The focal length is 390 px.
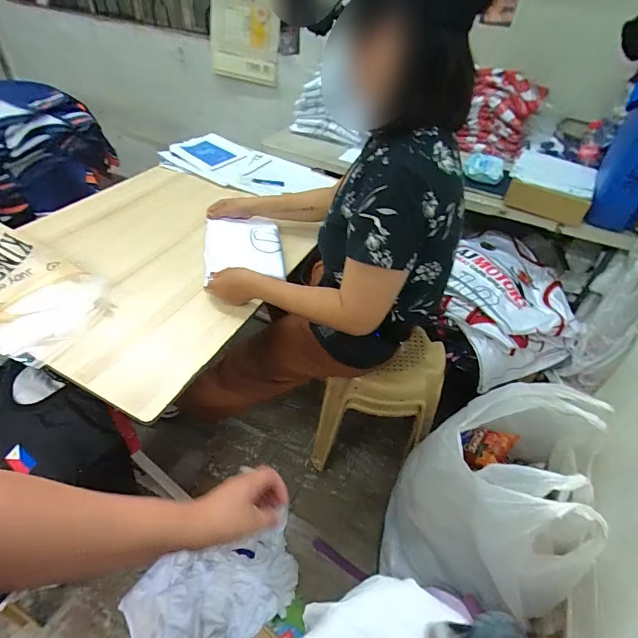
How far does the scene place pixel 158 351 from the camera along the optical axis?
741 mm

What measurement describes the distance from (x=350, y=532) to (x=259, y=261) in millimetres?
798

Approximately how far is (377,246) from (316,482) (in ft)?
2.90

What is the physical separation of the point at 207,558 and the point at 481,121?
157.2cm

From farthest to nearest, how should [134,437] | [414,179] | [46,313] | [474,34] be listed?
[474,34] > [134,437] > [46,313] > [414,179]

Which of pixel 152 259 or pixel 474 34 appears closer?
pixel 152 259

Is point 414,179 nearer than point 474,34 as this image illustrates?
Yes

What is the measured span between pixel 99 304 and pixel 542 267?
46.96 inches

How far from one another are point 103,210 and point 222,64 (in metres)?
1.21

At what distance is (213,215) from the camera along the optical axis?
102.5 cm

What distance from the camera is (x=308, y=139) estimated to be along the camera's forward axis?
140.3 cm

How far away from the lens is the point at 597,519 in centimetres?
60.6

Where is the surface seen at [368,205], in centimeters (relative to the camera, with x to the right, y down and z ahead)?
(7.9, -18.1, 62.1)

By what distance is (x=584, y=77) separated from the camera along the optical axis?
4.224 feet

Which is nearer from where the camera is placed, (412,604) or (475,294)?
(412,604)

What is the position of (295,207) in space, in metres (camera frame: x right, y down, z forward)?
(-0.061, -0.294, 1.023)

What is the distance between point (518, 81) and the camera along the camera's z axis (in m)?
1.20

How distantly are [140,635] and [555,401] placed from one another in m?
1.12

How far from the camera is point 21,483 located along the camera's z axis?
334mm

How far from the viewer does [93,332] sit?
0.77m

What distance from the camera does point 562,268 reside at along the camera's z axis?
1.35 m

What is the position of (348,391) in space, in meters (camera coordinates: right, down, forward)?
(0.076, 0.182, 0.980)

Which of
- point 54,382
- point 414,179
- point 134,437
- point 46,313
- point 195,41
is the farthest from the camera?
point 195,41
